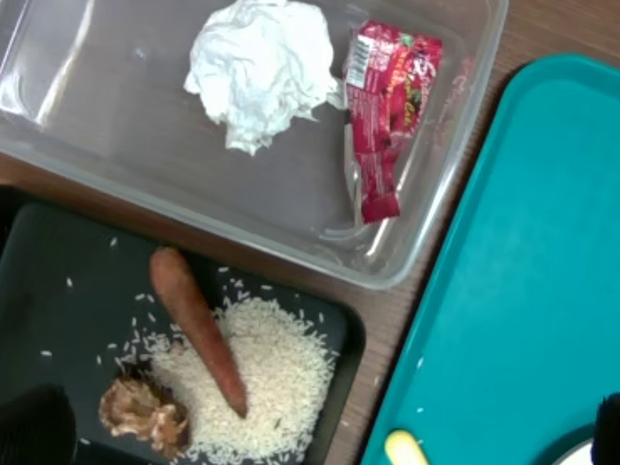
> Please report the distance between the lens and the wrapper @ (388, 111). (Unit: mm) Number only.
373
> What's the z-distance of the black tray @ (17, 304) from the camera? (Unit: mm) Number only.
395
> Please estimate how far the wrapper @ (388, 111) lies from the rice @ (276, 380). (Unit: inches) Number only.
8.0
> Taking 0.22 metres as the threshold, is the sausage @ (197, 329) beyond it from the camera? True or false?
True
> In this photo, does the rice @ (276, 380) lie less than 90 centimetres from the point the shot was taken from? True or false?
True
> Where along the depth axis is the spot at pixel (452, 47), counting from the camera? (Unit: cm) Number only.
36.7
